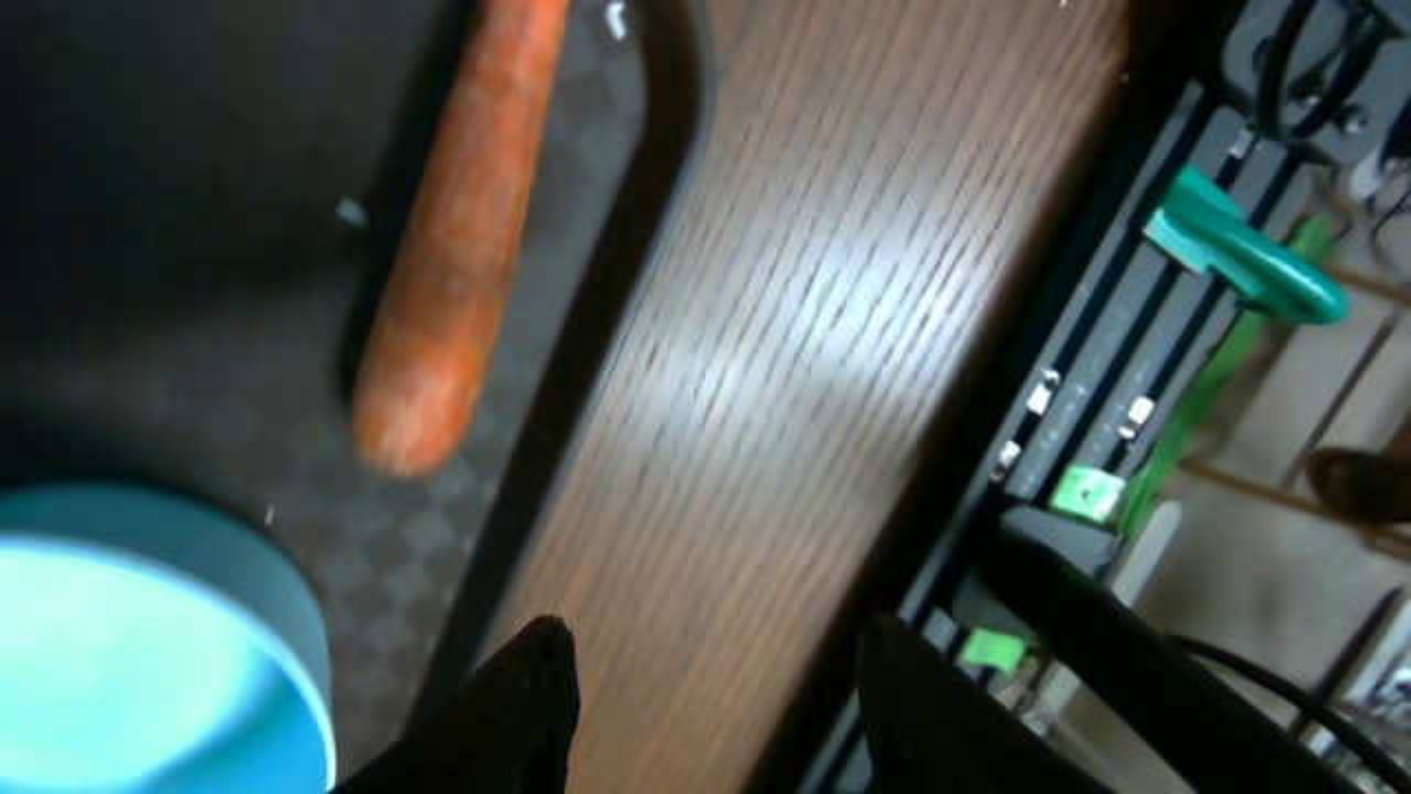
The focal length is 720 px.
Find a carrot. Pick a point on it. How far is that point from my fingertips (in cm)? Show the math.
Where the fingertips would meet: at (703, 652), depth: about 9.5 cm
Carrot: at (424, 367), depth: about 15.8 cm
Ahead = object depth - fingertip depth = 15.8 - 9.5 = 6.3 cm
Right of the fingertips: about -6.2 cm
Down from the fingertips: about -4.1 cm
Distance = sqrt(ahead^2 + right^2 + down^2) = sqrt(6.3^2 + (-6.2)^2 + (-4.1)^2) = 9.7 cm
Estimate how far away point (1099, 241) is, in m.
0.209
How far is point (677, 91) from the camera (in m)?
0.170
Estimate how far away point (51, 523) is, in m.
0.141
